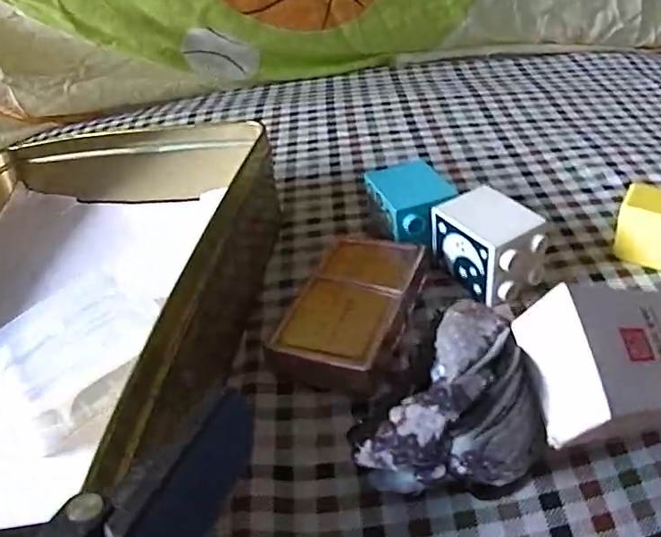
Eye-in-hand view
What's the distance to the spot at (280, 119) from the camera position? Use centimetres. 40 centimetres
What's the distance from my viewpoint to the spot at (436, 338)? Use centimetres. 18 centimetres
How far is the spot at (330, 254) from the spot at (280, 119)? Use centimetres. 20 centimetres
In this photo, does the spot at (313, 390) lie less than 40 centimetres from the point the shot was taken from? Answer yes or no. yes
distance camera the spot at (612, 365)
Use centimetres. 13 centimetres
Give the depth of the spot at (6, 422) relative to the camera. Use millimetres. 191 millimetres
